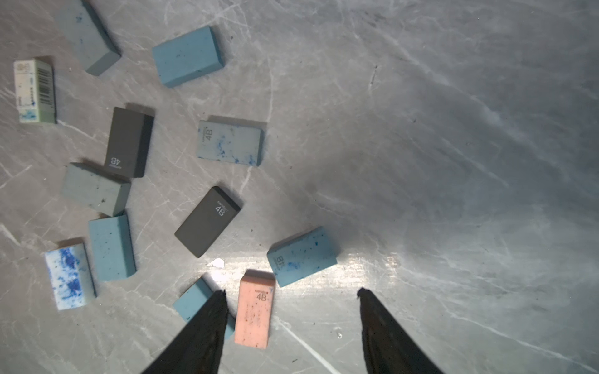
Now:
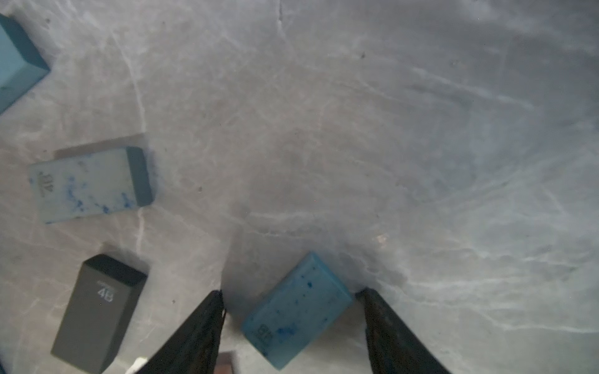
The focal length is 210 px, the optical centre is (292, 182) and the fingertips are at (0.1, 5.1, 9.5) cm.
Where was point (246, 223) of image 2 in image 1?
[312, 197]
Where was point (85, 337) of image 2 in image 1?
[197, 232]
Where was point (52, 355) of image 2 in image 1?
[175, 237]
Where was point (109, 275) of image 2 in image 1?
[225, 200]
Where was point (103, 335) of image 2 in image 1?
[209, 235]
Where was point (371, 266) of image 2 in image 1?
[381, 249]
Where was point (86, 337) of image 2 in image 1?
[198, 232]
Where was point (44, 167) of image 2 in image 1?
[209, 124]
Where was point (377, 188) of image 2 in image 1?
[399, 203]
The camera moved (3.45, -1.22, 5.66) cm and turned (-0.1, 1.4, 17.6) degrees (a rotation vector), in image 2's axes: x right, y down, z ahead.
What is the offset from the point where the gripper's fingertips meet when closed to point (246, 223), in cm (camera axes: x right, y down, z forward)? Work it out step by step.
Match in image 1: (312, 197)
Lens distortion: small
With the camera's turn undone = (312, 197) rotated by (0.1, -1.4, -17.6) degrees = (310, 191)
Disparity in x = 310 - 246 = 64 px
Pixels from centre = 310 - 292 = 18 px
Depth = (focal length * move right - pixels from centre * move ahead) / disparity = (210 * 3.45 - 18 * 5.66) / 64 = (724.5 - 101.88) / 64 = 622.62 / 64 = 9.7 cm
Right of the camera = (x - centre x) * depth / focal length = (246 - 292) * 9.7 / 210 = -2.1 cm
Down from the camera = (y - centre y) * depth / focal length = (223 - 182) * 9.7 / 210 = 1.9 cm
From the fingertips = (right, down, depth) - fingertips = (-2.1, 1.9, 9.7) - (0.1, 5.1, 9.5) = (-2.2, -3.2, 0.2) cm
Between the fingers? no
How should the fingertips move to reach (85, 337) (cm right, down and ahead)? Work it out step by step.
Match in image 1: (197, 232)
Lens distortion: small
With the camera's turn undone = (197, 232) rotated by (0.1, -1.4, -17.6) degrees = (211, 260)
Disparity in x = 211 - 85 = 126 px
Pixels from centre = 211 - 292 = -81 px
Depth = (focal length * move right - pixels from centre * move ahead) / disparity = (210 * 3.45 - (-81) * 5.66) / 126 = (724.5 - (-458.46)) / 126 = 1182.96 / 126 = 9.4 cm
Right of the camera ≈ -9.3 cm
Down from the camera ≈ 6.5 cm
From the fingertips = (right, down, depth) - fingertips = (-9.3, 6.5, 9.4) - (0.1, 5.1, 9.5) = (-9.4, 1.4, -0.1) cm
Between the fingers? no
